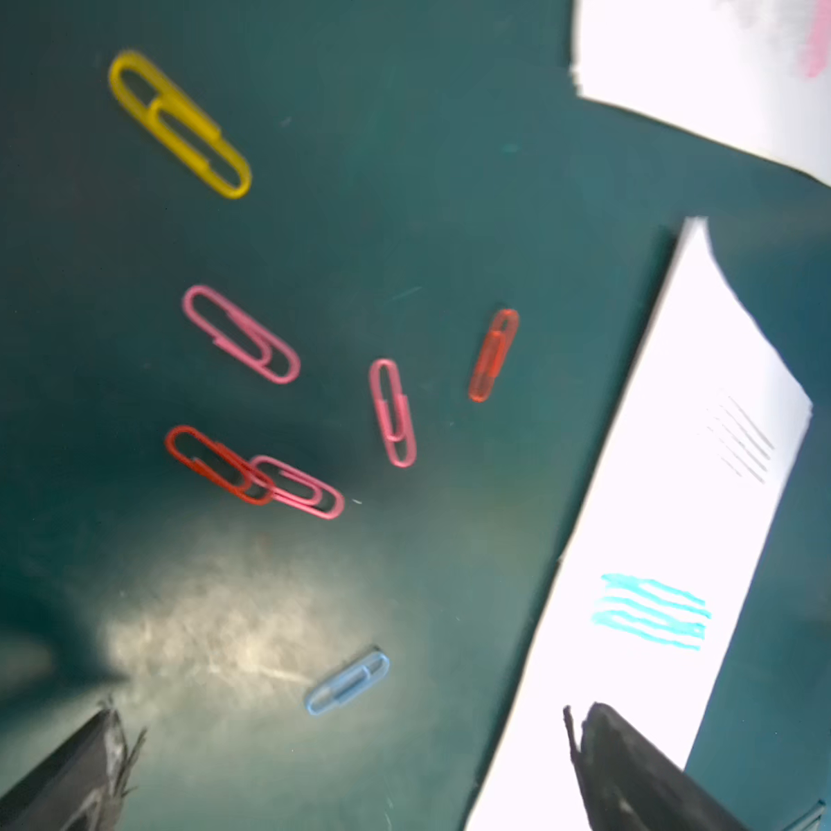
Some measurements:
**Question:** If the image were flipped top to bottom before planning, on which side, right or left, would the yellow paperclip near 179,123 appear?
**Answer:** left

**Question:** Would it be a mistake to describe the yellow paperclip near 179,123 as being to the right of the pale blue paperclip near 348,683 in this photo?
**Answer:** yes

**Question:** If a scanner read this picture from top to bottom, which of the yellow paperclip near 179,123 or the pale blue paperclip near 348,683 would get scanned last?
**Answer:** the pale blue paperclip

